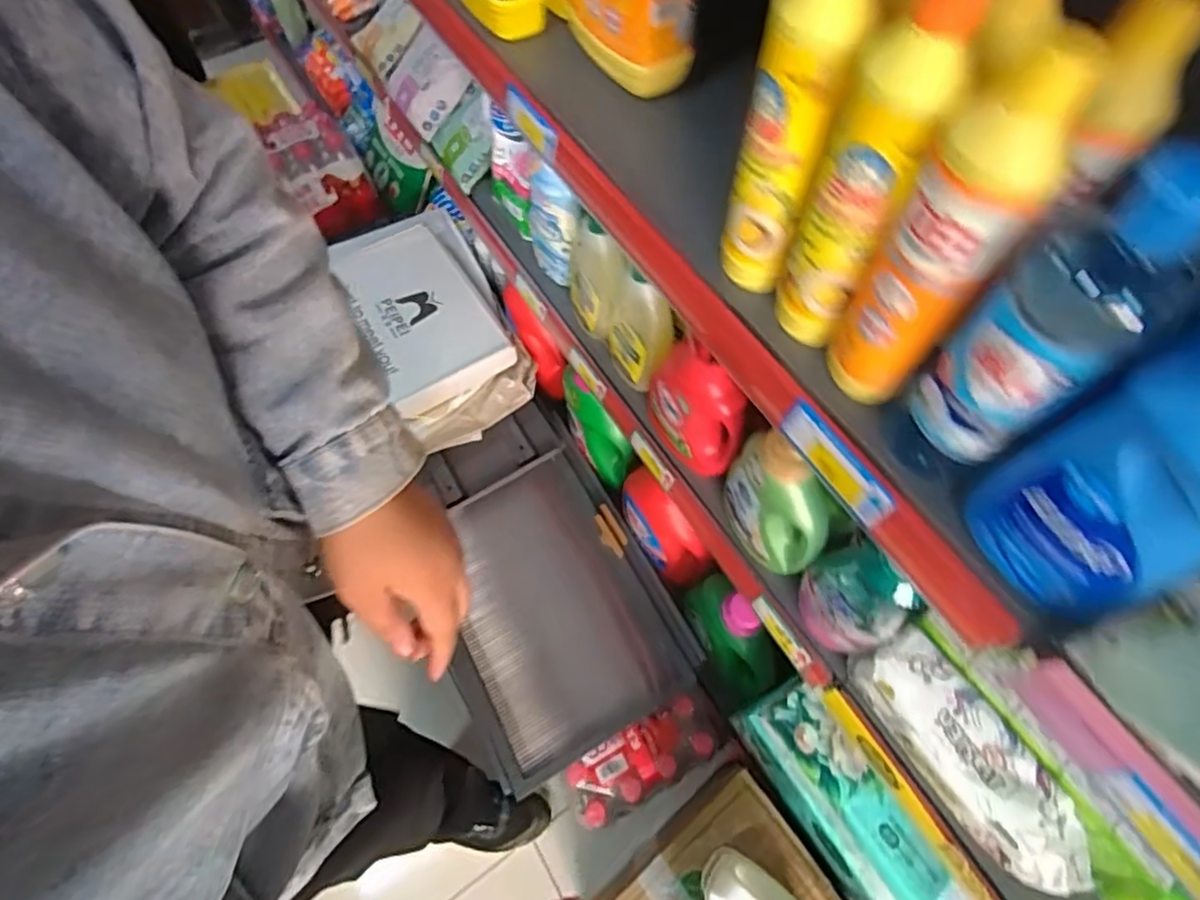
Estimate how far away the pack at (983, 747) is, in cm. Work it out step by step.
Edges: (875, 650), (1085, 895)
Actual span ≈ 30.7 cm
Span in the image = √((1085 − 875)² + (895 − 650)²) = 323 px
Focal length ≈ 630 px
Depth = focal length × actual span ÷ span in the image = 630 × 30.7 ÷ 323 = 59.9 cm
